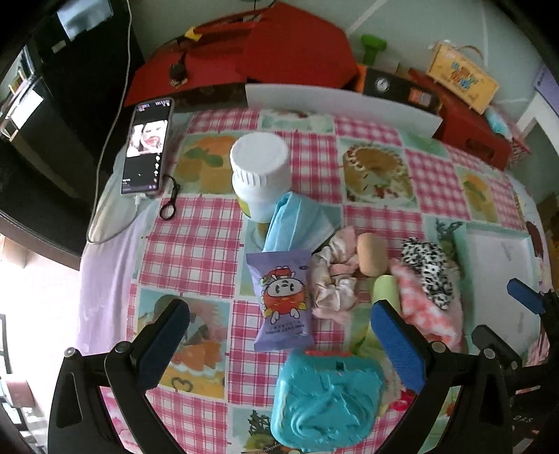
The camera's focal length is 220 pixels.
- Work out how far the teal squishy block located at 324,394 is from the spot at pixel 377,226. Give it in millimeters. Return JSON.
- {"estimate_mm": 205}
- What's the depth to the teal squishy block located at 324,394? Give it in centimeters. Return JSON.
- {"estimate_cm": 11.6}
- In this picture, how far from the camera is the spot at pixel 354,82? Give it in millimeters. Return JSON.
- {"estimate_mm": 298}
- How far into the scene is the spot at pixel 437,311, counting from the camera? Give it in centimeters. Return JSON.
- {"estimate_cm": 15.6}
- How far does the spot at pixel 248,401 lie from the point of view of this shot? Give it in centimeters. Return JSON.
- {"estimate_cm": 18.4}
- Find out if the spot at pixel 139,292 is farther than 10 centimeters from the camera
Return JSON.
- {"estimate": true}
